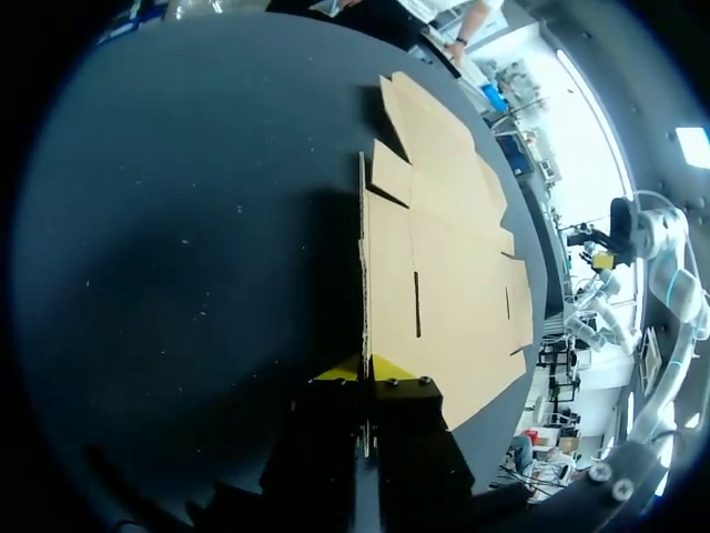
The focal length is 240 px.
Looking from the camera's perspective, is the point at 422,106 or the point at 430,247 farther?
the point at 422,106

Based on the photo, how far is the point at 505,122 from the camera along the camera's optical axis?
273.8cm

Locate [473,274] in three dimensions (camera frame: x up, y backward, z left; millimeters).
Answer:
(0, -207, -103)

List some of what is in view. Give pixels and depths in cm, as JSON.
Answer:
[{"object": "box", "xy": [444, 278], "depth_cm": 17.6}]

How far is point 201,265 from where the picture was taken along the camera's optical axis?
0.082 metres

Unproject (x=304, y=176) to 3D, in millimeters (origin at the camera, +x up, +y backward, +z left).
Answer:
(57, -123, 35)

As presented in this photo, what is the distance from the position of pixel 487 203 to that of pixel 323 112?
0.247m

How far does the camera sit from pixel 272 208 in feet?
0.355

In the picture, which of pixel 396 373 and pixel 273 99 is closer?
pixel 396 373

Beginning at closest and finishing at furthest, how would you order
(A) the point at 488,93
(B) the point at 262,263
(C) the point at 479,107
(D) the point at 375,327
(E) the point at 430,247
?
(B) the point at 262,263
(D) the point at 375,327
(E) the point at 430,247
(A) the point at 488,93
(C) the point at 479,107

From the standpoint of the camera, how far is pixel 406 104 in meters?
0.215

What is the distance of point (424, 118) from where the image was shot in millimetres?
232

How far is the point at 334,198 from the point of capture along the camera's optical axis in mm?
133

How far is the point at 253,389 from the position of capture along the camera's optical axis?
0.085 meters

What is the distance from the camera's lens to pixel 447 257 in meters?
0.185

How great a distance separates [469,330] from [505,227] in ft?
0.789

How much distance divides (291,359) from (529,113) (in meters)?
4.754

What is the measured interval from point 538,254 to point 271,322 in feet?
2.245
